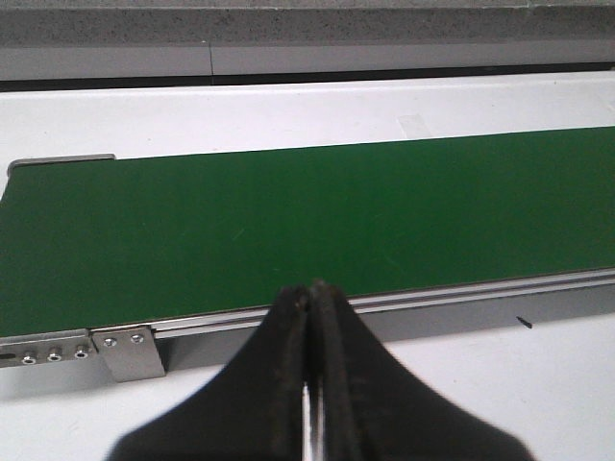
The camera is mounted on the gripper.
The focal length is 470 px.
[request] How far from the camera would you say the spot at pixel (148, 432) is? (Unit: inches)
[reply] 2.4 inches
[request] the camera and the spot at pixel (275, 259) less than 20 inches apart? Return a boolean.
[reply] true
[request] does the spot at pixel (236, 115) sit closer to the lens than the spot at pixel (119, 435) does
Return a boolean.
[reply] false
